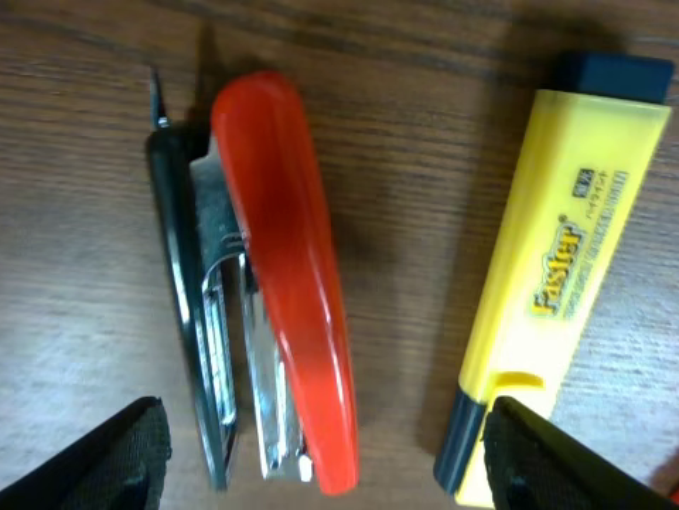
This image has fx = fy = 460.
Prompt: the camera and the point at x=159, y=352 less than 5 cm apart? (Y/N)
Response: N

Prompt: Tell me the distance from the viewpoint to the point at x=675, y=373. Answer in centimeters. Digits only.
Response: 13.0

Prompt: What's the distance from my viewpoint to the point at x=671, y=64? Answer in centimeters. Digits only.
Response: 8.8

Prompt: Depth to the point at x=17, y=71, please. Answer in centimeters. Digits only.
Response: 9.7

Prompt: The point at x=532, y=282 — depth? Answer in centimeters. Digits only.
Response: 10.3

Prompt: Let me check the distance from the point at x=532, y=282 to the point at x=450, y=274. Answer in centimeters. Digits only.
Response: 2.1

Prompt: Can you tell how far the point at x=450, y=274 is from the camera? Answer in centimeters. Digits only.
Response: 11.7

